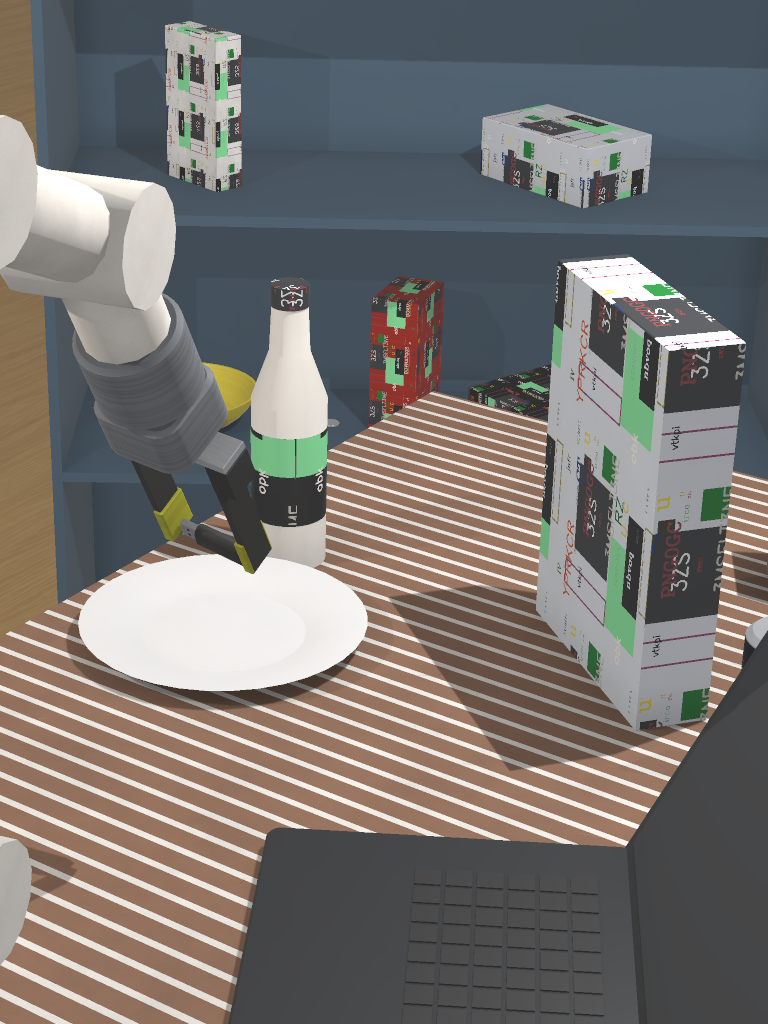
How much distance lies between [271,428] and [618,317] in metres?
0.33

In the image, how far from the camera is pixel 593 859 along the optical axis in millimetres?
1303

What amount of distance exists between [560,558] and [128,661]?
0.33 meters

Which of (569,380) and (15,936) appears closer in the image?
(15,936)

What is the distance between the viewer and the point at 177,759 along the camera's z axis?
1417 millimetres

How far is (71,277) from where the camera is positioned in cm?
103.4

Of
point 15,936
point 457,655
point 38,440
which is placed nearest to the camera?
point 15,936

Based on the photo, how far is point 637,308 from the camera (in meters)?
1.41

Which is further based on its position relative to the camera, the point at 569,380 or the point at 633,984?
the point at 569,380

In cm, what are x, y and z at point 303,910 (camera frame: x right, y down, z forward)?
(-4.8, 23.6, 124.7)

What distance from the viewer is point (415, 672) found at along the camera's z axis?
1532mm

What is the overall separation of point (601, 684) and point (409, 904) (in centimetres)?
31.5

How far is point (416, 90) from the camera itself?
2594mm

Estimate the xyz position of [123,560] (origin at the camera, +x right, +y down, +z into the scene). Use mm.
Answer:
(-355, 66, 2864)

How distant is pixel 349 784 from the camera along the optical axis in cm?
139.5

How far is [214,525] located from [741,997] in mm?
805

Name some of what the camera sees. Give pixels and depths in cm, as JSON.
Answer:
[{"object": "plate", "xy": [222, 623], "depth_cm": 158.4}, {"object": "bottle", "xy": [290, 432], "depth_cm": 162.1}]

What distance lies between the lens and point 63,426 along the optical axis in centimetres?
250.7
